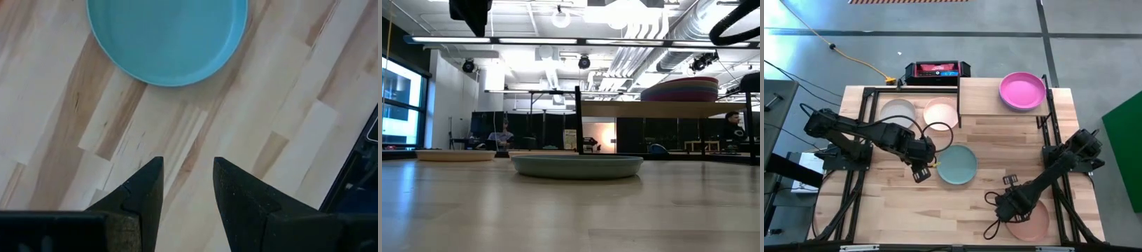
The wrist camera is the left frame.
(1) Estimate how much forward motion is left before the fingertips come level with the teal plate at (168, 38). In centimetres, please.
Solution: 20.5 cm
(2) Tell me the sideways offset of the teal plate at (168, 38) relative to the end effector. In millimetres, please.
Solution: 13 mm left
